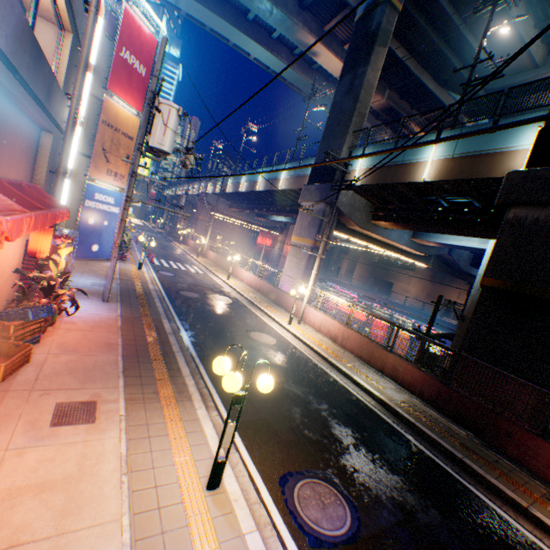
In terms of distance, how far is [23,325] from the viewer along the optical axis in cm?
629

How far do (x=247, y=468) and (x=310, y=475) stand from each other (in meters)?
1.31

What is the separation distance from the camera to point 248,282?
23.7 m

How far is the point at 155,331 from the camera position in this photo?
9.55 m

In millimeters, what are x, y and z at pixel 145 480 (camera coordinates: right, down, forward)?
(-1988, 3163, 4227)

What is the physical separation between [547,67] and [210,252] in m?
35.0

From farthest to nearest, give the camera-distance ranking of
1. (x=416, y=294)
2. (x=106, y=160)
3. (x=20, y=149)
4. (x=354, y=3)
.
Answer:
(x=416, y=294)
(x=354, y=3)
(x=106, y=160)
(x=20, y=149)

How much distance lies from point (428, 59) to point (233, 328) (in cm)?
2858

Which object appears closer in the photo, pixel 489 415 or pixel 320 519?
pixel 320 519

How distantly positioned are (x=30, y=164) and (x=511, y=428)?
16.0 m

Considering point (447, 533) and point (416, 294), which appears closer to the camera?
point (447, 533)

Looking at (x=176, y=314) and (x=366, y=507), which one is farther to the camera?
(x=176, y=314)

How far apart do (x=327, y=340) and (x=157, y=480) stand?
36.4ft

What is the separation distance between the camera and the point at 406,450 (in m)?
7.27

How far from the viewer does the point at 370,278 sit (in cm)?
6850

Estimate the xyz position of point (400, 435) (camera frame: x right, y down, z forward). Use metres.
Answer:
(3.63, 4.62, 7.93)

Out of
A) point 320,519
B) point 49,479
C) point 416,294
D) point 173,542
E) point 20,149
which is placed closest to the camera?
point 173,542

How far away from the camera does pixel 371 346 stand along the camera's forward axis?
40.7ft

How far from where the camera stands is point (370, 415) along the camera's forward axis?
8.54 metres

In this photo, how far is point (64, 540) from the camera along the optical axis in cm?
325

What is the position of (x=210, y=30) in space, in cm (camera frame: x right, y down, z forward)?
(-712, -2717, 3056)

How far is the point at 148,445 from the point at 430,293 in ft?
194

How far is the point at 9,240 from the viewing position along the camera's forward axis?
11.0 feet
